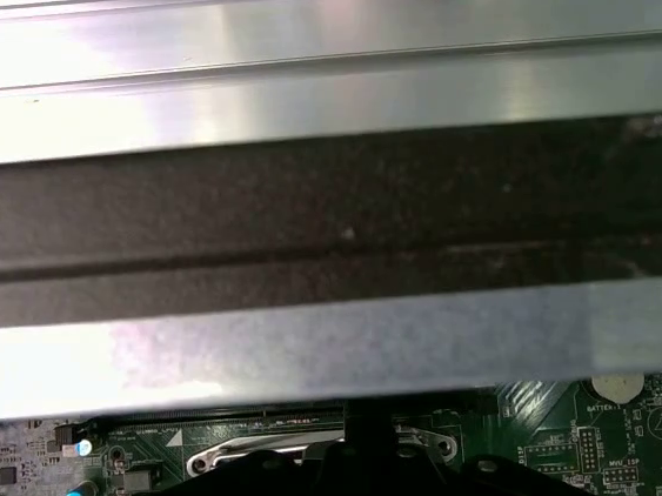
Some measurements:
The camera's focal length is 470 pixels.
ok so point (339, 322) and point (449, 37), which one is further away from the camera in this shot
point (449, 37)
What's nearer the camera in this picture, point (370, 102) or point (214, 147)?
point (214, 147)
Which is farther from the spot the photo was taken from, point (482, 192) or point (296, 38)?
point (296, 38)
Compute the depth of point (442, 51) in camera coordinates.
21.3 cm
